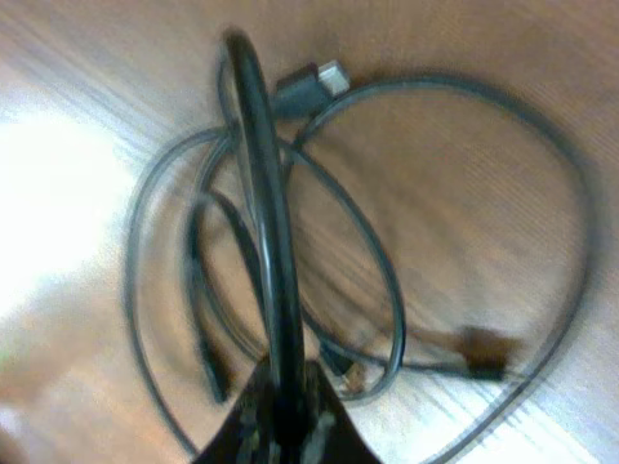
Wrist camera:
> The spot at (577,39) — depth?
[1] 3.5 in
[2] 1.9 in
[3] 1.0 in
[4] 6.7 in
4
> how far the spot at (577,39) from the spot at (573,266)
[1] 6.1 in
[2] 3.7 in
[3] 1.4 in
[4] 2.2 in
2
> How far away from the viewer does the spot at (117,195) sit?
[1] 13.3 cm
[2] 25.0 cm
2
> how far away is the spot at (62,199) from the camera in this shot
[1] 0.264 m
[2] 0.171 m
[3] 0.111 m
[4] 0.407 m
1
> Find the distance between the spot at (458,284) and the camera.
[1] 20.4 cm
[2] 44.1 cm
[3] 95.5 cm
1
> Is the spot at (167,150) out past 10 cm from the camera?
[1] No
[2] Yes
2
